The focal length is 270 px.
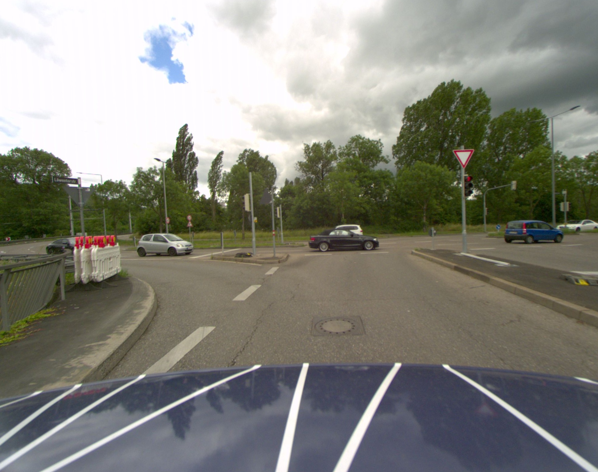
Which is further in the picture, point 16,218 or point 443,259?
point 16,218

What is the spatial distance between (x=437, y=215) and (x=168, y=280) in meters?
49.1

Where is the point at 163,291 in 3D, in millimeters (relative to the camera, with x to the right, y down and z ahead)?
(-3734, 1543, 7763)

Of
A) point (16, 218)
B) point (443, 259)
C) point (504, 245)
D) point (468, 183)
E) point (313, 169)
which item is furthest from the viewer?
point (16, 218)

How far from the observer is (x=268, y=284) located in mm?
8175

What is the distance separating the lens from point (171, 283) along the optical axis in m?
8.96

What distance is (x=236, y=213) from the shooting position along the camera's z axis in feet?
189

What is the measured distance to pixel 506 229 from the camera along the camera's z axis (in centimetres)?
1708

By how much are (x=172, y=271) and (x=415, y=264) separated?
9837 mm

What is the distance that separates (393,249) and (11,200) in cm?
9704

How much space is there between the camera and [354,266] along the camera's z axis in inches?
393

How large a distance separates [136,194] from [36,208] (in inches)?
2465

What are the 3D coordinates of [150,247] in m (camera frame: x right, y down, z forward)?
(-9.52, 0.74, 17.93)

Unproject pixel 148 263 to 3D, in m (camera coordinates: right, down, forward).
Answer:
(-7.91, 1.47, 14.75)

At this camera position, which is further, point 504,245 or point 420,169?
point 420,169

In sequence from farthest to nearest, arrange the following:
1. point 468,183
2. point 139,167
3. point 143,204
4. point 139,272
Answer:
1. point 468,183
2. point 143,204
3. point 139,167
4. point 139,272

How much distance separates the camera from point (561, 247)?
1459 cm

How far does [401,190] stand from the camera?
33.6 m

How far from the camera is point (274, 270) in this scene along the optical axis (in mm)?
10641

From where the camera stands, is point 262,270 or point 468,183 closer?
point 262,270

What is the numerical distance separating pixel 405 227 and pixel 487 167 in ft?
93.5

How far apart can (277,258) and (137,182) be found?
29.3m

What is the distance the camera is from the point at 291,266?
11534 millimetres
